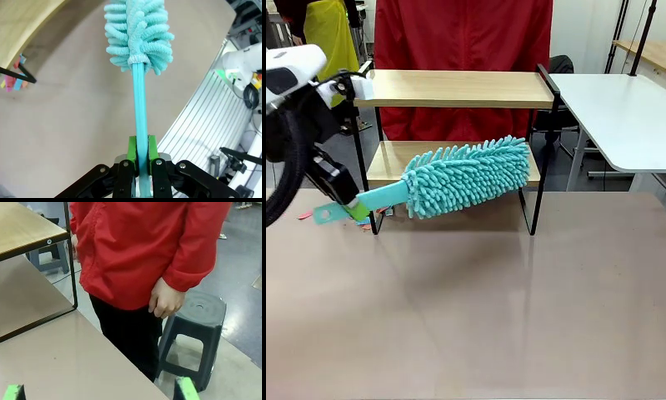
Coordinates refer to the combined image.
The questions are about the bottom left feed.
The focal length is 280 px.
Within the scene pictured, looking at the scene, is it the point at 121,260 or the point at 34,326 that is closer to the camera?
the point at 34,326

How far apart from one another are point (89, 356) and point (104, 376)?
0.05 m

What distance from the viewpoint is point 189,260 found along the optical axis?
21.61 inches

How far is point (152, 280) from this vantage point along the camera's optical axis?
629mm

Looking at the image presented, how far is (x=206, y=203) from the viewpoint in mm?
488

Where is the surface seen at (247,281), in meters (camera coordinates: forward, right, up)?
(2.295, 1.028, 0.170)

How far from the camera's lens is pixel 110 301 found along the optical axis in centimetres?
69.5

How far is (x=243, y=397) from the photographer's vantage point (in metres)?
1.33

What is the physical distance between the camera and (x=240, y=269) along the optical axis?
97.30 inches

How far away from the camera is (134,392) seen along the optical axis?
0.40 m

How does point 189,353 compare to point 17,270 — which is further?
point 189,353

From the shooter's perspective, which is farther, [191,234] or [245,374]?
[245,374]

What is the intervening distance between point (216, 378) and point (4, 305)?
1228 millimetres

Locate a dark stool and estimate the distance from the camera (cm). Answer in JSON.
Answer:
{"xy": [192, 332], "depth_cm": 124.6}

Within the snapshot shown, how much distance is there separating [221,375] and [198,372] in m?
0.21

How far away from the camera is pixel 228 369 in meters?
1.48

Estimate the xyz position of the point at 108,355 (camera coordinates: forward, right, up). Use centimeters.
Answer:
(45.1, -3.6, -8.9)

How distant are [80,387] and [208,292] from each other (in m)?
1.89
